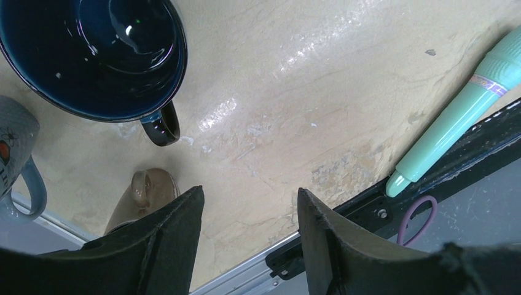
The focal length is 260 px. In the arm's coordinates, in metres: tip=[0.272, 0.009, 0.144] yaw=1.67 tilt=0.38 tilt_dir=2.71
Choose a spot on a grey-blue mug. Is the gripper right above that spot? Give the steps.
Grey-blue mug: pixel (18, 122)
Going straight down, the gripper lands at: (228, 108)
Gap right in the image ~ -0.165 m
Gap up in the image ~ 0.011 m, after correcting for the viewing angle (in raw pixels, the point is below the landing spot)
Image right, in the arm's axes = (cos(yaw), sin(yaw)) = (cos(1.67), sin(1.67)) = (-0.099, 0.995)
Image up, in the arm's axes = (-sin(yaw), cos(yaw)) = (-0.995, -0.099)
Move = gap right * image right + gap up * image up = -0.165 * (-0.099, 0.995) + 0.011 * (-0.995, -0.099) = (0.005, -0.165) m
Goal = tip + move = (0.272, 0.009) + (0.005, -0.165) = (0.277, -0.156) m
Length of the move = sqrt(0.005**2 + (-0.165)**2) = 0.165 m
Lined up (within 0.02 m)? 0.165 >= 0.02, so no
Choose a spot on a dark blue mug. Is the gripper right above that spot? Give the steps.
Dark blue mug: pixel (96, 53)
Going straight down, the gripper lands at: (228, 108)
Gap right in the image ~ -0.103 m
Gap up in the image ~ 0.057 m
Image right, in the arm's axes = (cos(yaw), sin(yaw)) = (cos(1.67), sin(1.67)) = (-0.099, 0.995)
Image up, in the arm's axes = (-sin(yaw), cos(yaw)) = (-0.995, -0.099)
Move = gap right * image right + gap up * image up = -0.103 * (-0.099, 0.995) + 0.057 * (-0.995, -0.099) = (-0.047, -0.108) m
Goal = tip + move = (0.272, 0.009) + (-0.047, -0.108) = (0.225, -0.099) m
Length of the move = sqrt((-0.047)**2 + (-0.108)**2) = 0.118 m
Lined up (within 0.02 m)? 0.118 >= 0.02, so no
